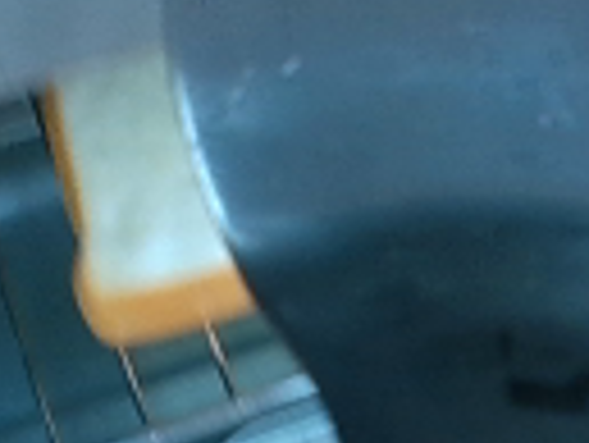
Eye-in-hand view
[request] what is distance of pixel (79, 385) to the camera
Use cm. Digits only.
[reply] 27.9
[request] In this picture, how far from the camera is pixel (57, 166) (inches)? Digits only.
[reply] 11.1
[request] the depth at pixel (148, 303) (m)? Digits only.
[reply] 0.268
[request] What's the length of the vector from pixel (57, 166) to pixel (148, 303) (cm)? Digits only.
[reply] 3.5
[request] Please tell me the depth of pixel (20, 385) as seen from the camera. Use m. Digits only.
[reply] 0.281
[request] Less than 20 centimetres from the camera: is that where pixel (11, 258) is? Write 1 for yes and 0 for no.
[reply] 0
